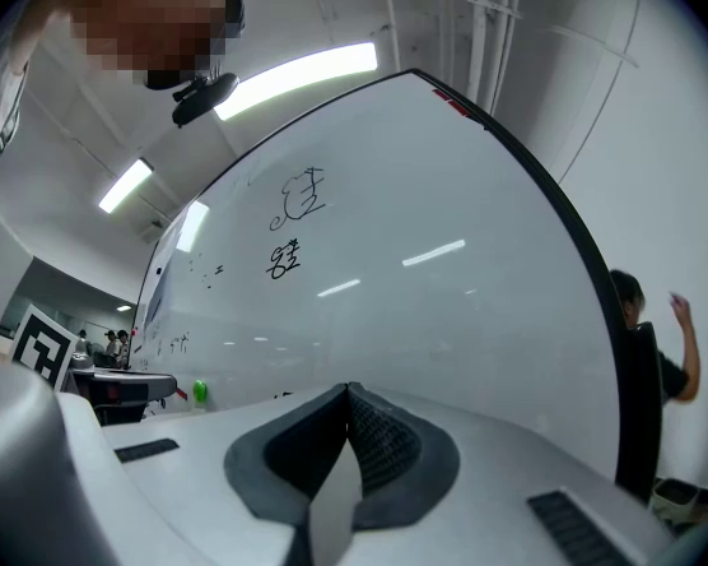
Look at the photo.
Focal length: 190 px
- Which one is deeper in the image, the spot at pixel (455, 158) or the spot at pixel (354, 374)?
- That would be the spot at pixel (455, 158).
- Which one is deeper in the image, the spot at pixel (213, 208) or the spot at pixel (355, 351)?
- That would be the spot at pixel (213, 208).
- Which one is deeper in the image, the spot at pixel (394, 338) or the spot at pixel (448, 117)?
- That would be the spot at pixel (448, 117).
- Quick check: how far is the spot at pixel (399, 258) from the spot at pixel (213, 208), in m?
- Just about 0.481 m.
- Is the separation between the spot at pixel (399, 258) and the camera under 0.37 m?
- Yes
